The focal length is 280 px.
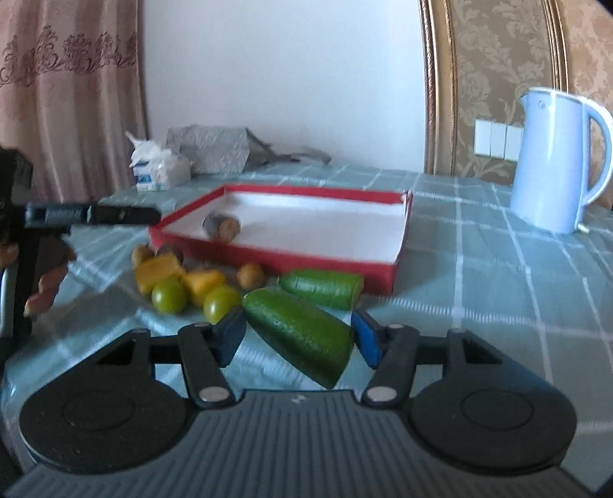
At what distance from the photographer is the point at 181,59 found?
0.97 m

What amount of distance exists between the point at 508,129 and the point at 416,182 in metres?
0.32

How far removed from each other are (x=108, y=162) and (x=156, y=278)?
1.17 meters

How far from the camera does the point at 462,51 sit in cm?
50.4

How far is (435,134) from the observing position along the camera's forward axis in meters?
0.63

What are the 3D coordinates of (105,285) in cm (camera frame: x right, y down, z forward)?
(-23.4, 5.2, 28.9)

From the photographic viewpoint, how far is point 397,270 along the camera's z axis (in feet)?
0.94

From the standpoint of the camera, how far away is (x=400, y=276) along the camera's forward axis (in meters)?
0.28

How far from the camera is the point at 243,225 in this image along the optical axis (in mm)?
409

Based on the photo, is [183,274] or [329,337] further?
[183,274]

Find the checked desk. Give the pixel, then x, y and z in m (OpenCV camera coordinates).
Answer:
(498,307), at (0.189, 0.060, 0.215)

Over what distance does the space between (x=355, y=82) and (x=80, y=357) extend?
895mm

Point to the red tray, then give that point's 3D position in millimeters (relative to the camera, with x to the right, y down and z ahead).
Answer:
[333, 264], at (33, 20, 256)

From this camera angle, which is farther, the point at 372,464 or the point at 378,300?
the point at 378,300

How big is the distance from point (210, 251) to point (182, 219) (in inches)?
5.43

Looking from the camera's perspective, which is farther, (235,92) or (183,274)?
(235,92)

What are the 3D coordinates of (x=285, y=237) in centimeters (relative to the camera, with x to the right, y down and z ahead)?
(-1.5, -0.7, 36.6)

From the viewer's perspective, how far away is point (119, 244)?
393 mm

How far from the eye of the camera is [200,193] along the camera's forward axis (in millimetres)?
587
